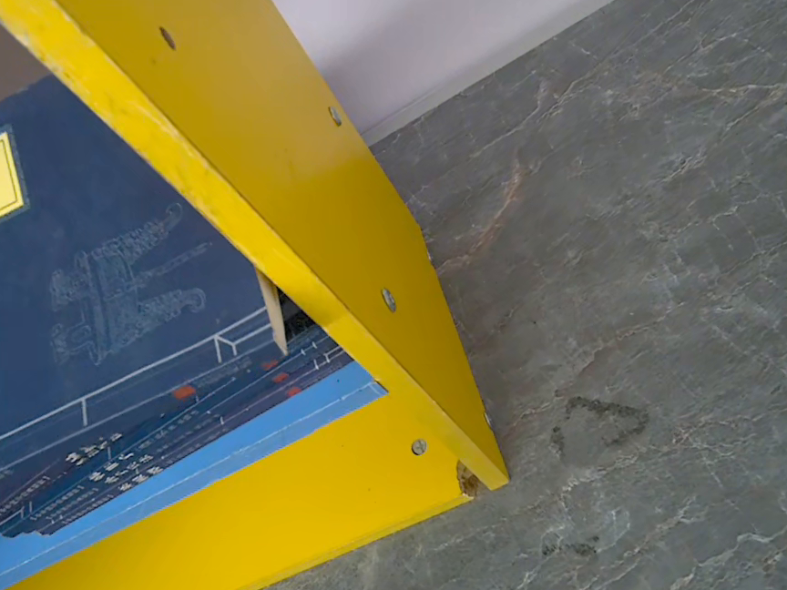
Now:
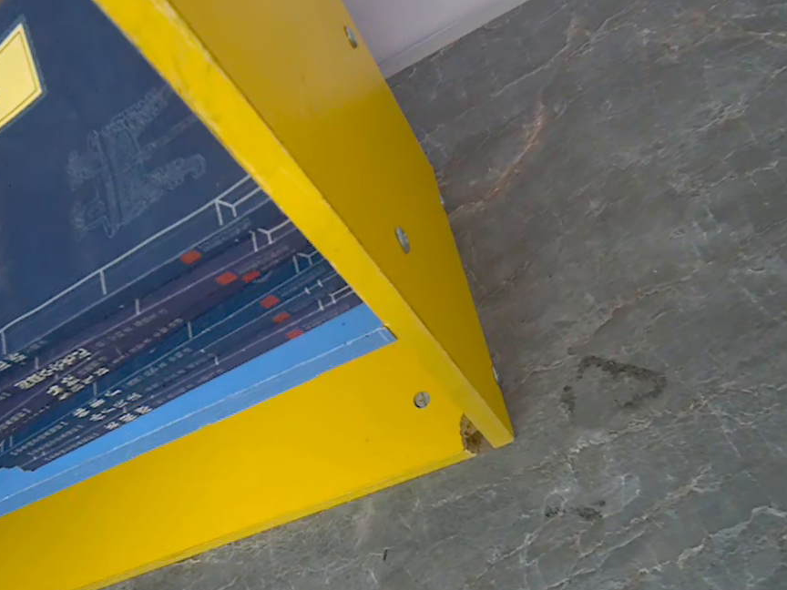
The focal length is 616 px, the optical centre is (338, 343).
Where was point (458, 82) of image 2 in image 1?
[439, 145]
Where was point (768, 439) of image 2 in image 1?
[747, 468]
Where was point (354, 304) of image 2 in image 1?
[346, 362]
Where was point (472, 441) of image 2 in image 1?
[468, 484]
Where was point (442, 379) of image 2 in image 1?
[434, 427]
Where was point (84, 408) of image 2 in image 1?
[99, 472]
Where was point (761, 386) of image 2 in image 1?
[736, 418]
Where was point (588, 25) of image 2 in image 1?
[556, 89]
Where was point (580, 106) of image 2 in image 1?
[553, 163]
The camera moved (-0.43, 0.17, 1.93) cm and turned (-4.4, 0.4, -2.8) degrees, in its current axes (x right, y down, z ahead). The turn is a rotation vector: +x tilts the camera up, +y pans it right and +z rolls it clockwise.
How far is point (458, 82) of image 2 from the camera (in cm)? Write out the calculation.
Same point in image 1: (439, 145)
Lens distortion: small, but non-square pixels can throw off triangulation
Estimated depth ≈ 45.8 cm
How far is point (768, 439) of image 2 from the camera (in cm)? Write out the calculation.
Same point in image 1: (747, 468)
Lens distortion: small
With the camera's turn undone = (747, 468) rotated by (4.4, -0.4, 2.8) degrees = (730, 438)
Disparity in x = 730 - 768 = -38 px
Pixels from centre = 730 - 338 = 392 px
Depth = (focal length · move right - pixels from centre · move ahead) / disparity = (616 · (-0.43) - 392 · 1.93) / (-38) = (-264.88 - 756.56) / (-38) = -1021.44 / (-38) = 26.9 cm
